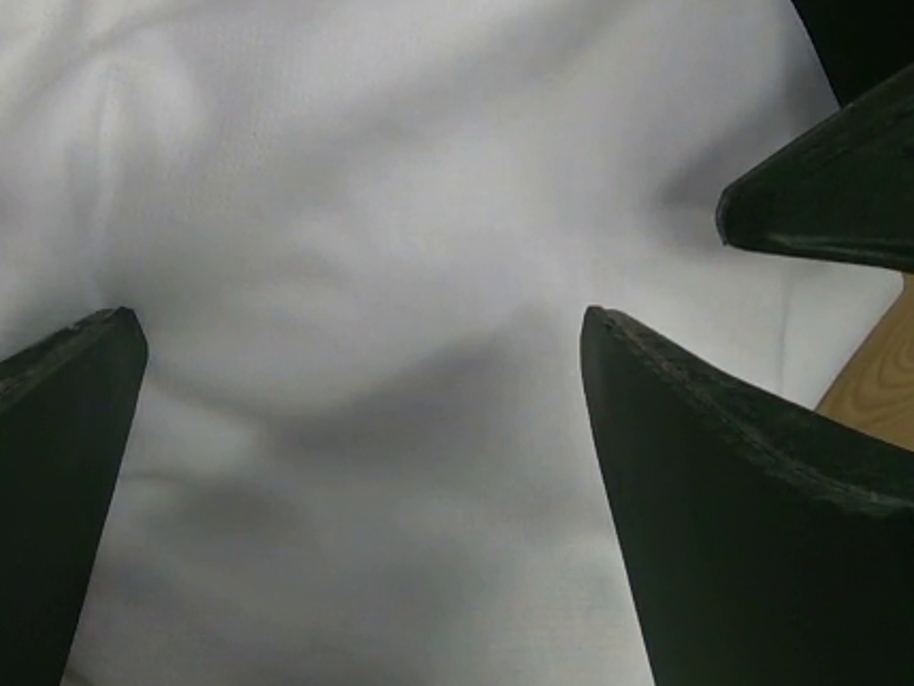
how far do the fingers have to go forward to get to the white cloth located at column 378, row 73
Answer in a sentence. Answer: Along the tool axis, the white cloth located at column 378, row 73 sits beyond the tool tip by 1.3 inches.
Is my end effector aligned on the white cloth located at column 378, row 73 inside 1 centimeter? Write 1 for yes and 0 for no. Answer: 0
